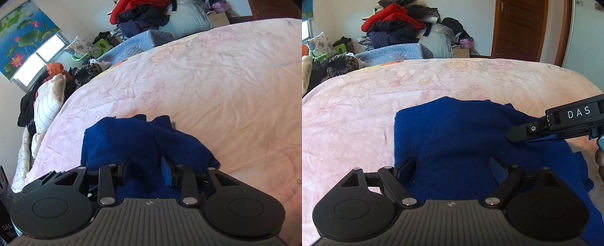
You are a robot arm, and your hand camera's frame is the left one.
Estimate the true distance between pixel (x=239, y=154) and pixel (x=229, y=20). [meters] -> 1.823 meters
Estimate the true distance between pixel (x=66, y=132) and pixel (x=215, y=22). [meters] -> 1.652 meters
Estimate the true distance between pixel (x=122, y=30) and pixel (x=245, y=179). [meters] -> 1.562 meters
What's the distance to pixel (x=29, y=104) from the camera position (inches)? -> 29.4 inches
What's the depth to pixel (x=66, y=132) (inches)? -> 15.5 inches
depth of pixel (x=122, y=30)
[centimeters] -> 119.7 centimeters
